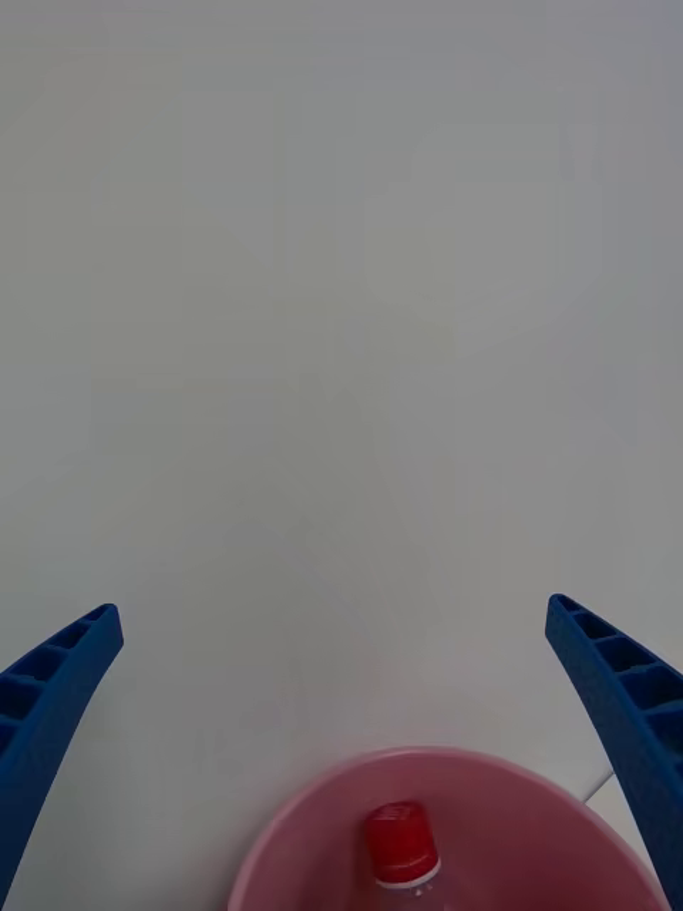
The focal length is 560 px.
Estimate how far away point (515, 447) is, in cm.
30.6
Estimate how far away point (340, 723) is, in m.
0.262
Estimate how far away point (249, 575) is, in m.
0.223
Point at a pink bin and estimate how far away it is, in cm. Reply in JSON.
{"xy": [501, 836], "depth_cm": 26.5}
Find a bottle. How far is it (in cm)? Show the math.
Location: (406, 864)
Edge pixels: (372, 863), (437, 855)
Apparent size = sqrt((437 - 372)**2 + (863 - 855)**2) = 65 px
True size ~ 3.2 cm
Depth = focal length * true size / apparent size = 560 * 3.2 / 65 = 27.6 cm
